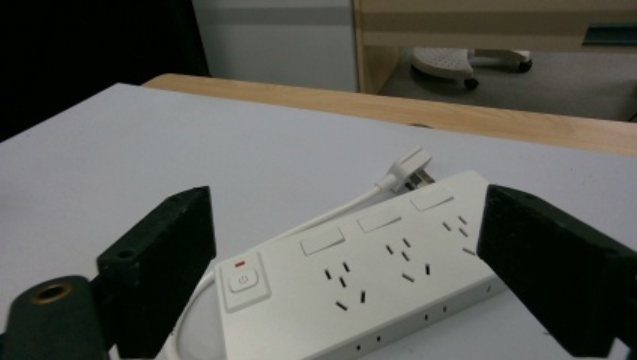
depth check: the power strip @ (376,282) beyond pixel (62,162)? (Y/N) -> N
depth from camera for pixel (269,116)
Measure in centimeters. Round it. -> 43 cm or so.
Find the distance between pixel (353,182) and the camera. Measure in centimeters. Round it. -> Somewhere near 31 cm.
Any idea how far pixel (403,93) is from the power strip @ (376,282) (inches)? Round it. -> My estimate is 63 in.
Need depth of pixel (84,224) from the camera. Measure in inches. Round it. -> 12 in.
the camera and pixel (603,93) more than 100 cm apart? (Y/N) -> Y
